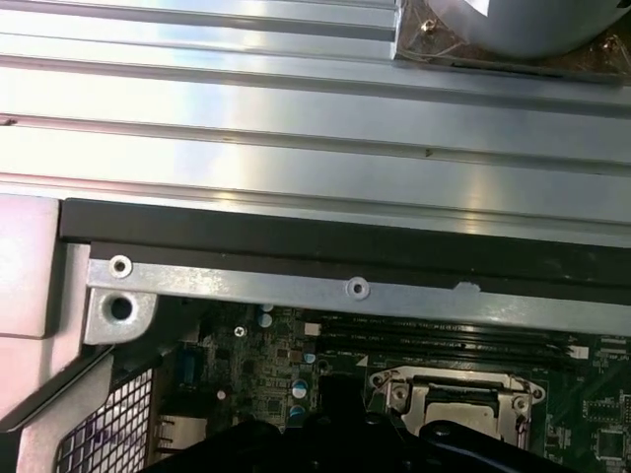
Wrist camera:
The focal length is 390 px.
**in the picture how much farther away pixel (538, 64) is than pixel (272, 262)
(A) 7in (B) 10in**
A

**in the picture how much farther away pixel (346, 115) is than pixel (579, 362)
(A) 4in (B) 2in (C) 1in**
B

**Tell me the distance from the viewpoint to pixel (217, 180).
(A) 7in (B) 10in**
B

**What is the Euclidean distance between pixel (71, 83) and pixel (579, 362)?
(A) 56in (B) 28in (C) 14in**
C

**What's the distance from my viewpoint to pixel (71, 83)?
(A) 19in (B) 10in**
B

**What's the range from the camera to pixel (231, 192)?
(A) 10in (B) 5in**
A

